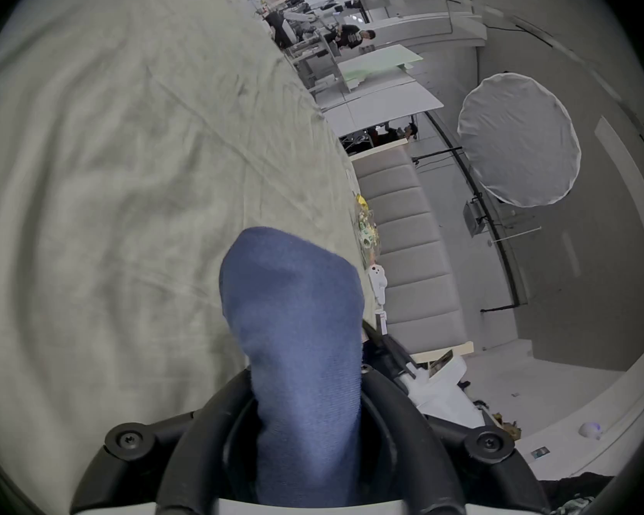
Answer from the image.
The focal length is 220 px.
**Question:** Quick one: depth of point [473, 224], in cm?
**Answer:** 542.4 cm from the camera.

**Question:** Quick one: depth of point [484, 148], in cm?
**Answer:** 104.5 cm from the camera.

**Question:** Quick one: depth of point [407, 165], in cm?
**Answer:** 110.6 cm from the camera.

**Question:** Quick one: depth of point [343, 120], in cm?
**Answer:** 274.4 cm from the camera.

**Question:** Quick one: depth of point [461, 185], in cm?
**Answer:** 621.9 cm from the camera.

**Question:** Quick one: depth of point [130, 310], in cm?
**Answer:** 9.6 cm from the camera.

